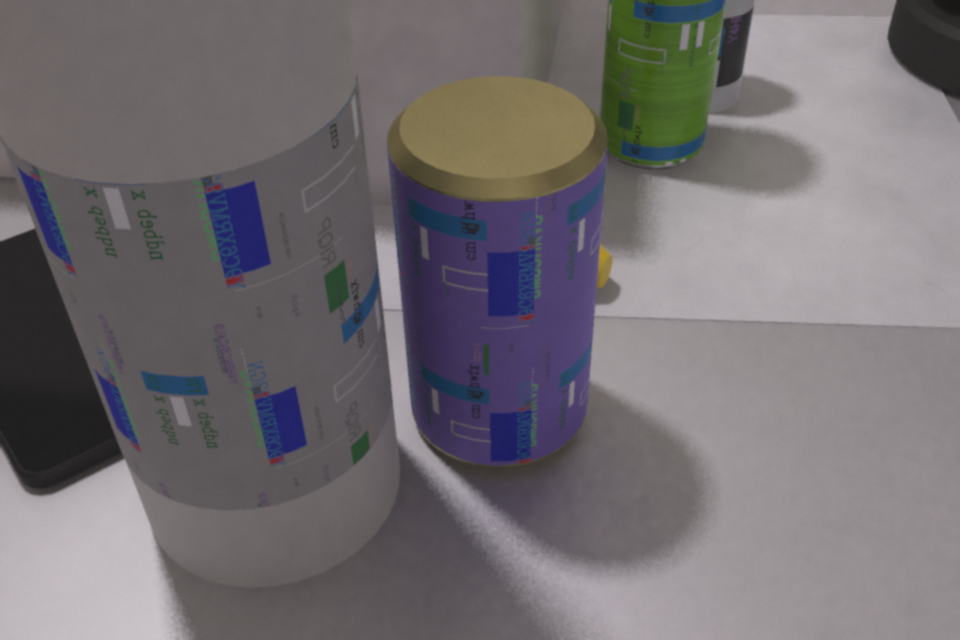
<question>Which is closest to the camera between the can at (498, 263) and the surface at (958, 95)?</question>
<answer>the can at (498, 263)</answer>
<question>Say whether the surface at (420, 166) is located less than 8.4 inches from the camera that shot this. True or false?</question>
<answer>false</answer>
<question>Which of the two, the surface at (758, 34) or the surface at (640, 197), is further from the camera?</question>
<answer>the surface at (758, 34)</answer>
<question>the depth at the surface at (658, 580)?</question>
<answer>12.7 inches</answer>
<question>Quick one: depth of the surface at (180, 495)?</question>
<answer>11.7 inches</answer>
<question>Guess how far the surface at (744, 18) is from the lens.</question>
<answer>19.9 inches</answer>
